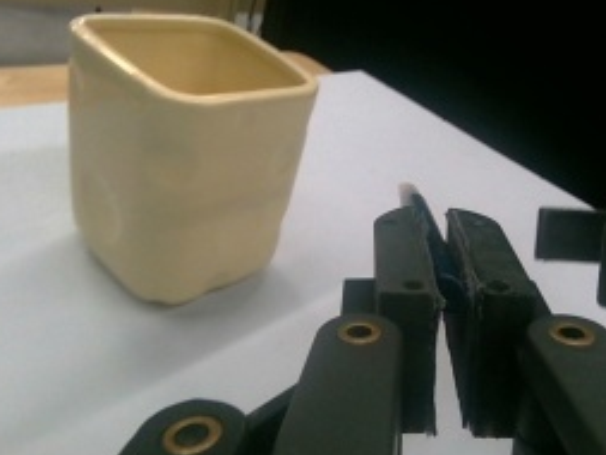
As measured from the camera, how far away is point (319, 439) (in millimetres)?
55

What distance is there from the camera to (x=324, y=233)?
343mm

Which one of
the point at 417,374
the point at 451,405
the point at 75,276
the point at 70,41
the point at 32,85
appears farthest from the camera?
the point at 32,85

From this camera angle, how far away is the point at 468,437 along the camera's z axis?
234mm

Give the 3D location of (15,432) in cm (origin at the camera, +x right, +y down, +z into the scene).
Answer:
(-10.3, 7.4, 20.1)

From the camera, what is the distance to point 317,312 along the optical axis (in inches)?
11.13

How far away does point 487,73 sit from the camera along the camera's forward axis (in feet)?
2.739

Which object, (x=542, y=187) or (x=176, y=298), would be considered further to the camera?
(x=542, y=187)

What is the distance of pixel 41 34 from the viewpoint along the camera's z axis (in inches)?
84.65

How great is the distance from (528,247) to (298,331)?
0.702 ft

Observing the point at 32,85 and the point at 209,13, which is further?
the point at 209,13

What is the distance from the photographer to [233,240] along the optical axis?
25.4 centimetres

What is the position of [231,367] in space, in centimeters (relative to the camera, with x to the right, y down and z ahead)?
(-3.2, 6.4, 24.3)

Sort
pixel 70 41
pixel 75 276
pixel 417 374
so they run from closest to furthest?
pixel 417 374, pixel 70 41, pixel 75 276

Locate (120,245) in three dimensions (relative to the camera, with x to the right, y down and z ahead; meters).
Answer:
(-0.080, 0.008, 0.245)

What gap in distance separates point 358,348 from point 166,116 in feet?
0.499

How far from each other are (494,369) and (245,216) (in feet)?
0.592

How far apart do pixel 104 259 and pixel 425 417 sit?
0.217m

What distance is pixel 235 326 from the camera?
26.3 cm

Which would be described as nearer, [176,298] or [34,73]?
[176,298]

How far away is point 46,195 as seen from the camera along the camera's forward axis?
1.027 ft

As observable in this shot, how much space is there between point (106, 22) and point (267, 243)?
12.1 cm

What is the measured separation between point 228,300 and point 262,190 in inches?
2.61
